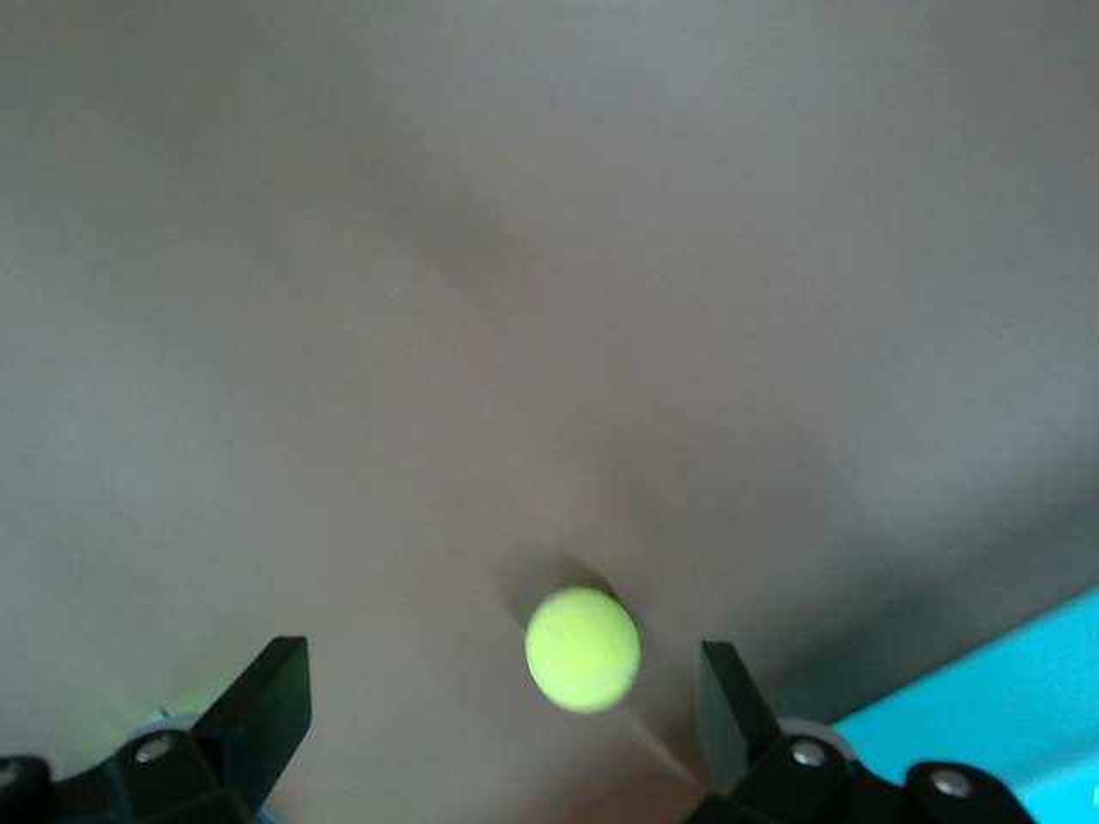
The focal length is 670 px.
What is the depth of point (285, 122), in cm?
36.8
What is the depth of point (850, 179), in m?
0.32
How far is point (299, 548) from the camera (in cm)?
44.7
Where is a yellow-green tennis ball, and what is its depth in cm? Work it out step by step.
Location: (581, 636)
Endpoints: (582, 587), (582, 711)
Size in pixels = 711 - 587 = 124 px
Real size ≈ 6.9 cm
Depth = focal length · real size / size in pixels = 670 · 6.9 / 124 = 37.3 cm
